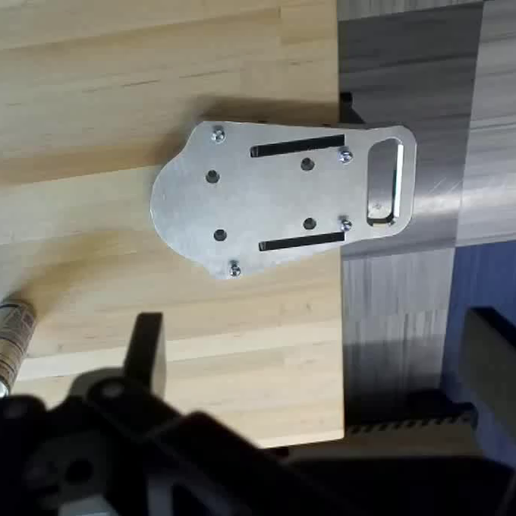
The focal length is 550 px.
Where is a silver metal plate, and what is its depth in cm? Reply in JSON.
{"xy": [235, 202], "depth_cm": 59.6}
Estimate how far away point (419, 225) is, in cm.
146.3
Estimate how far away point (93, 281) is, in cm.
66.4
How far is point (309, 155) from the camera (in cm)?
57.1
